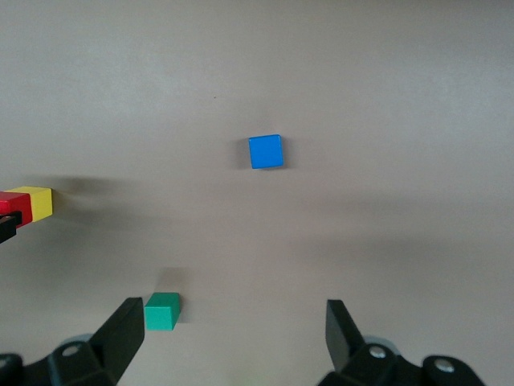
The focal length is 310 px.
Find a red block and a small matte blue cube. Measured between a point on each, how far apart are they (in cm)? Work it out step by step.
Red block: at (11, 201), depth ≈ 47.1 cm
Small matte blue cube: at (265, 148), depth ≈ 48.9 cm
Offset in the image plane ≈ 39.7 cm
Depth offset = 48.9 − 47.1 = 1.8 cm
Total distance = √(offset in the image plane² + depth offset²) = √(39.7² + 1.8²) = 39.7 cm
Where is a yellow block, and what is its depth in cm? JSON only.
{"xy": [40, 195], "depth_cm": 53.0}
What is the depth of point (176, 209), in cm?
56.5
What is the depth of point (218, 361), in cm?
63.4
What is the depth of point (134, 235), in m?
0.58
